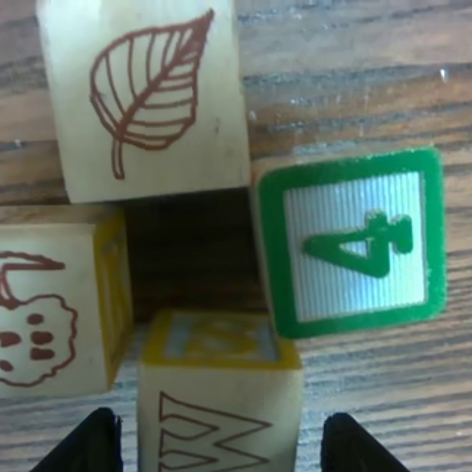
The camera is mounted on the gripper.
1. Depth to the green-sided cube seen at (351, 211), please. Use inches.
Looks like 3.0 in.
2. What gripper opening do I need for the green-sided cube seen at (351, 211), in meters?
It's about 0.030 m across.
